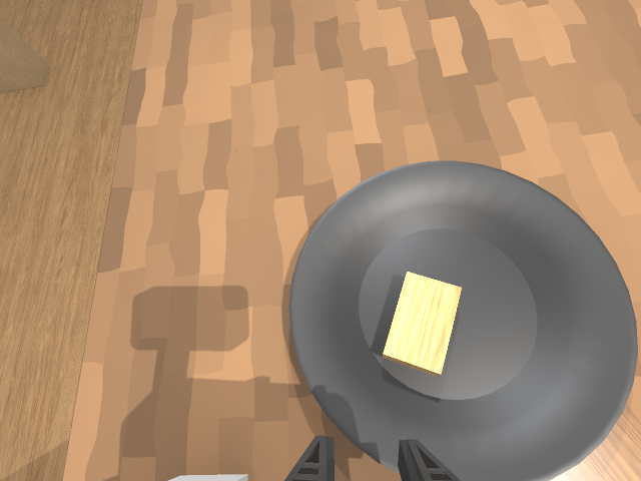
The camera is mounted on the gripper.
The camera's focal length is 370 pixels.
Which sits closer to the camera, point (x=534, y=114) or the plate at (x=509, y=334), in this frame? It's the plate at (x=509, y=334).
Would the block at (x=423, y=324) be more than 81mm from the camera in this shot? Yes.
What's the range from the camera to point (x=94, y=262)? 103.4cm or so.
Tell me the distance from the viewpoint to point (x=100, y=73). It's 133.2cm away.
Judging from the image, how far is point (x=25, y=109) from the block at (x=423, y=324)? Around 163.4cm, point to point.
